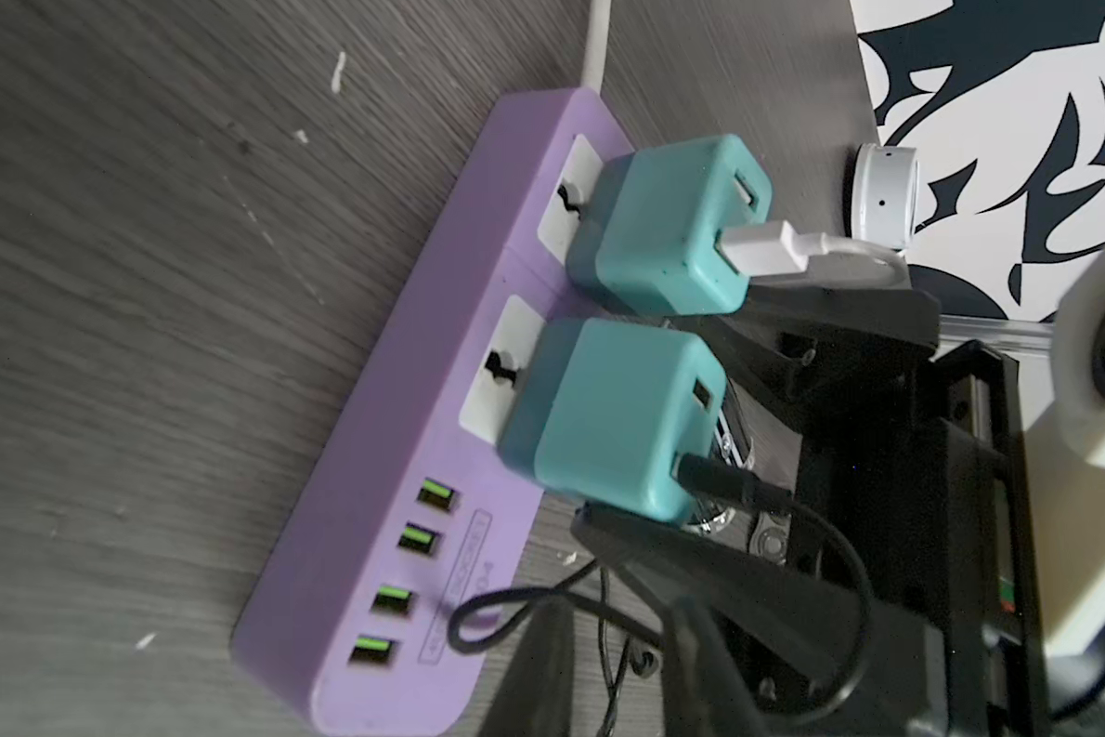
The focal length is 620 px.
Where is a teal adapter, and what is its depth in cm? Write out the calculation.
Pixel: (620, 399)
Edge pixels: (523, 385), (712, 437)
Apparent span = √((712 - 523)² + (437 - 385)²) = 196 px
Real span ≈ 4.9 cm
Depth = focal length × real span / apparent span = 620 × 4.9 / 196 = 15.5 cm
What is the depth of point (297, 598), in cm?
13.2
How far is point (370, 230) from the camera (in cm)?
15.8
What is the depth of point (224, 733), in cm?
13.5
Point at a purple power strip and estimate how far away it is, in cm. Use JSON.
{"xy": [403, 440], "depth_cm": 14.1}
